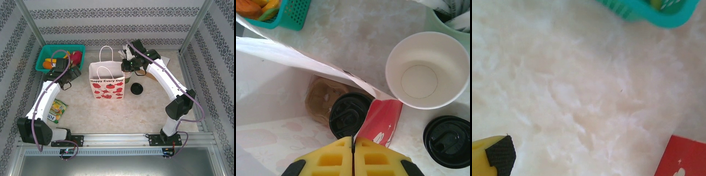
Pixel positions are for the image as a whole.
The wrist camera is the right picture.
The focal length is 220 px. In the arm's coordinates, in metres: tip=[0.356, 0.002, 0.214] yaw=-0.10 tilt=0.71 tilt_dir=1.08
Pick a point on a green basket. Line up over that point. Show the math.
Green basket: at (688, 8)
Where the gripper would land: (572, 123)
Offset right in the picture ≈ 0.101 m
Offset up in the picture ≈ 0.122 m
Picture right, in the arm's axes = (cos(yaw), sin(yaw)) = (cos(-0.10), sin(-0.10)) = (0.995, -0.100)
Picture up, in the arm's axes = (-sin(yaw), cos(yaw)) = (0.100, 0.995)
Move = offset right × picture right + offset up × picture up = 0.101 × (0.995, -0.100) + 0.122 × (0.100, 0.995) = (0.113, 0.111) m
Goal = tip + move = (0.356, 0.002) + (0.113, 0.111) = (0.469, 0.113) m
Length of the move = √(0.113² + 0.111²) = 0.158 m
Lined up already (within 0.02 m)? 0.158 ≥ 0.02, so no
